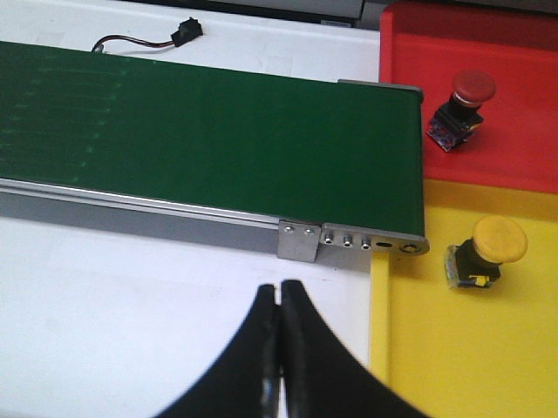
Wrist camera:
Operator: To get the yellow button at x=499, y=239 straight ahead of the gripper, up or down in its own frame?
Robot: Down
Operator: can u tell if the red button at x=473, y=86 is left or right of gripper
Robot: Right
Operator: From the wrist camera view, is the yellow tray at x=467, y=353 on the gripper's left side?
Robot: Nope
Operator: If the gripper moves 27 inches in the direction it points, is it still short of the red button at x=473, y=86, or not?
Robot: Nope
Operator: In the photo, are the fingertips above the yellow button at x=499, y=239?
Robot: Nope
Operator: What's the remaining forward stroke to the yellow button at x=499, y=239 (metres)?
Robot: 0.181 metres
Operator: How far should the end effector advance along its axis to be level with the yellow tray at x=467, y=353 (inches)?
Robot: 6.8 inches
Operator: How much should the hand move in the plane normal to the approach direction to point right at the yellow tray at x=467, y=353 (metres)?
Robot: Right 0.148 metres, down 0.160 metres
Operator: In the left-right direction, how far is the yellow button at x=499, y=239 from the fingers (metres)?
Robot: Right 0.159 metres
